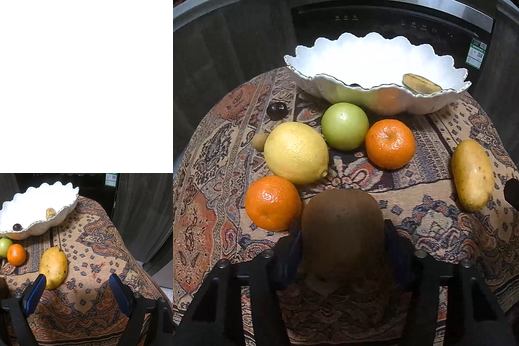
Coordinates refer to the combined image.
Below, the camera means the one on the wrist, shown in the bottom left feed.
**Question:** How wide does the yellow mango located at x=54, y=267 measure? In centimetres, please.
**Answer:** 5.1

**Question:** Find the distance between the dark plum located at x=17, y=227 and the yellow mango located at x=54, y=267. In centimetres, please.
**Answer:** 17.7

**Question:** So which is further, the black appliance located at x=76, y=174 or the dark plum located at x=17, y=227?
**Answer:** black appliance

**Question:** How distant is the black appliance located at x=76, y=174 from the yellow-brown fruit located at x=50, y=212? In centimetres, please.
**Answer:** 26.1

